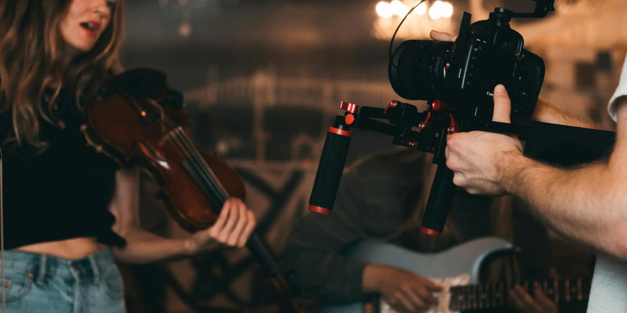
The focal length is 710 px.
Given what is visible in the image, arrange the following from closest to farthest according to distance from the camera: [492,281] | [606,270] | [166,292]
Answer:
1. [606,270]
2. [492,281]
3. [166,292]

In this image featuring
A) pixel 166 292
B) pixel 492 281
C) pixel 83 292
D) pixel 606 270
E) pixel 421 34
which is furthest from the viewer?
pixel 421 34

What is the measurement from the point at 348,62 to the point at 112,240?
131 inches

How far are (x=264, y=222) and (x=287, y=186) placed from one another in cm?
30

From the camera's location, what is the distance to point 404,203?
2.62 metres

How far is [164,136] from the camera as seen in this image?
1.70 metres

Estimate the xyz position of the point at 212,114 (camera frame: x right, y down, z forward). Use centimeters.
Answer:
(-66, -28, 465)

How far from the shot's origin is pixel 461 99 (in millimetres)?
986

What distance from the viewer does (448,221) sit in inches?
100

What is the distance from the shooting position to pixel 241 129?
4.64m

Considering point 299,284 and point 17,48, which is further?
point 299,284

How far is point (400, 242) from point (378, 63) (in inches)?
94.5

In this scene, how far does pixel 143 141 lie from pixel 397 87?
0.79 meters

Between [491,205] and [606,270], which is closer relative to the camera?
[606,270]

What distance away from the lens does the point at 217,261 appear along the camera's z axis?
3.79 m

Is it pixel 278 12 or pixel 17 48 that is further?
pixel 278 12

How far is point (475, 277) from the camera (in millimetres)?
2390

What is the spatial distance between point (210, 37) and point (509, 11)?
12.6 feet

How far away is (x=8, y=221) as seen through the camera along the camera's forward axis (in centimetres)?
150

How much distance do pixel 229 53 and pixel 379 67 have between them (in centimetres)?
100

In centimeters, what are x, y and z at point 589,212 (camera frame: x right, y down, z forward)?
(31, 6, 79)

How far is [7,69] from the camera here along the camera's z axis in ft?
5.32

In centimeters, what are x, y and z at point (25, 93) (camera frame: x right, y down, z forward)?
(-64, -14, 161)
